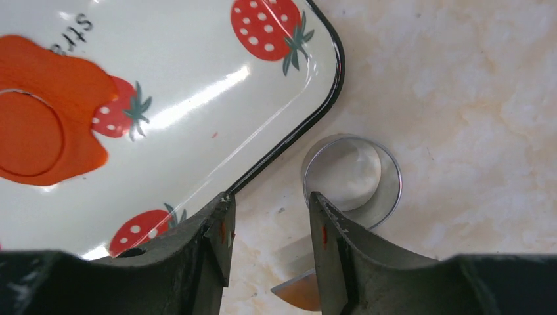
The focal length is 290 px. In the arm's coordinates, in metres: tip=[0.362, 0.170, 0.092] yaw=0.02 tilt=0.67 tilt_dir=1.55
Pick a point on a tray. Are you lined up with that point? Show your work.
Tray: at (215, 94)
Going straight down, the gripper lands at: (269, 165)
Error right in the picture ~ -0.041 m
Error up in the picture ~ 0.056 m
Picture right, in the arm's axes = (cos(yaw), sin(yaw)) = (cos(0.02), sin(0.02)) = (1.000, 0.020)
Picture up, in the arm's axes = (-sin(yaw), cos(yaw)) = (-0.020, 1.000)
Move = error right * picture right + error up * picture up = -0.041 * (1.000, 0.020) + 0.056 * (-0.020, 1.000) = (-0.042, 0.055) m
New position = tip + move = (0.362, 0.170) + (-0.042, 0.055) = (0.320, 0.225) m
Distance to move = sqrt((-0.042)**2 + 0.055**2) = 0.069 m
Lined up (within 0.02 m)? 0.069 >= 0.02, so no
